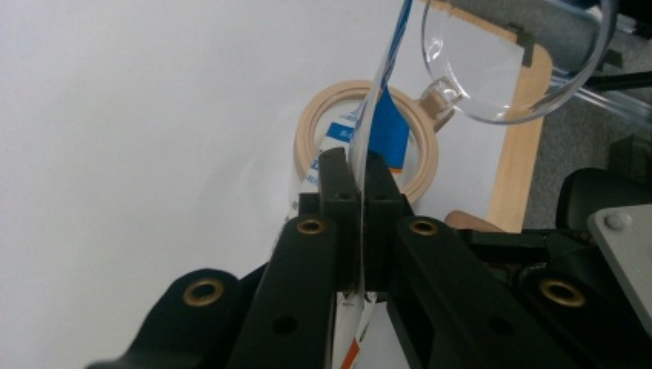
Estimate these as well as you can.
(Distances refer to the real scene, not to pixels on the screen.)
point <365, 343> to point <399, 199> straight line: 19 cm
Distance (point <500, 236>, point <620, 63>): 153 cm
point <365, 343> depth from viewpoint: 24 cm
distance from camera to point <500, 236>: 16 cm
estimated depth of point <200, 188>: 25 cm
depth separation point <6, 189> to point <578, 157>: 85 cm
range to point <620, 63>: 122 cm
